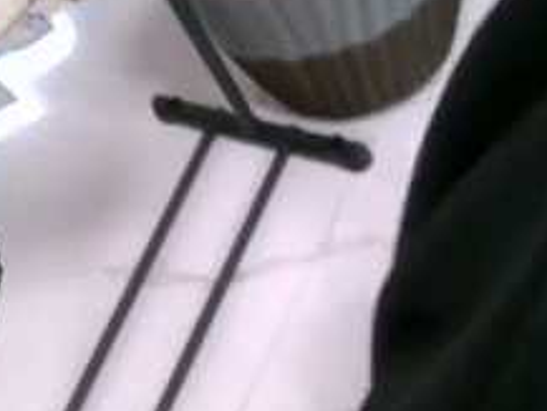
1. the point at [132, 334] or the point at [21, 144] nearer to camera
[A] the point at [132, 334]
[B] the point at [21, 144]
[A]
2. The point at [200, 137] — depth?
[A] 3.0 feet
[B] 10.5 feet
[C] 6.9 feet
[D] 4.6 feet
[D]
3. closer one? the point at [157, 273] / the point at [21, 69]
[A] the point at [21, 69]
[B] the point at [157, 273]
[B]
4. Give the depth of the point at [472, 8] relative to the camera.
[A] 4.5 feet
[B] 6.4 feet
[A]
